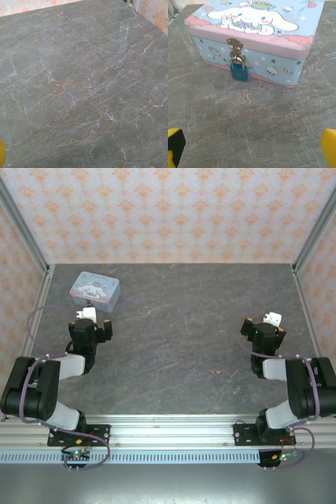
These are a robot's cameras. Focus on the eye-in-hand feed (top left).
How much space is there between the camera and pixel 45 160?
169 millimetres

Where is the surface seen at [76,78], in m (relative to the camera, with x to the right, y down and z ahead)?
(-0.011, -0.008, 0.243)

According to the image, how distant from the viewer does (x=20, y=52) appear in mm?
291

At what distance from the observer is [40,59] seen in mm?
276

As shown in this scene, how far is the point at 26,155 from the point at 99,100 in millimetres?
104

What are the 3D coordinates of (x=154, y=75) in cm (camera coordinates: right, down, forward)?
(10.1, -1.2, 23.8)

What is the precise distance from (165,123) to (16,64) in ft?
0.760

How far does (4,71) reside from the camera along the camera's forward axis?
262 millimetres

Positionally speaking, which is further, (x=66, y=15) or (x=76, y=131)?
(x=66, y=15)

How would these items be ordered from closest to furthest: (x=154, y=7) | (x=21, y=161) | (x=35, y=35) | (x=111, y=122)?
(x=21, y=161), (x=111, y=122), (x=35, y=35), (x=154, y=7)

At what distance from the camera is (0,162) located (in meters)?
0.092

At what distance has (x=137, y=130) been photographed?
184 mm

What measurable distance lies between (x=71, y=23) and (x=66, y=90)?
7.15 inches

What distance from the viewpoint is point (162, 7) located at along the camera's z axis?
0.382m

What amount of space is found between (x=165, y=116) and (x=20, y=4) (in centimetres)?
39.3

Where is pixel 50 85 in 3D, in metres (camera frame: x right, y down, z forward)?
(-0.047, 0.002, 0.237)

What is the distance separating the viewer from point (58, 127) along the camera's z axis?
0.192 metres

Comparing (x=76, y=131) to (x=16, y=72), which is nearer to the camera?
(x=76, y=131)

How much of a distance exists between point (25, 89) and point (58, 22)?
0.188 meters

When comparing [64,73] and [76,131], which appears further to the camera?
[64,73]

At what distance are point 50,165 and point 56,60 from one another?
0.160m

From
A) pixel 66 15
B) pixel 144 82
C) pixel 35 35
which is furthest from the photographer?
pixel 66 15

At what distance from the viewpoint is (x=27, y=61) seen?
0.274 m
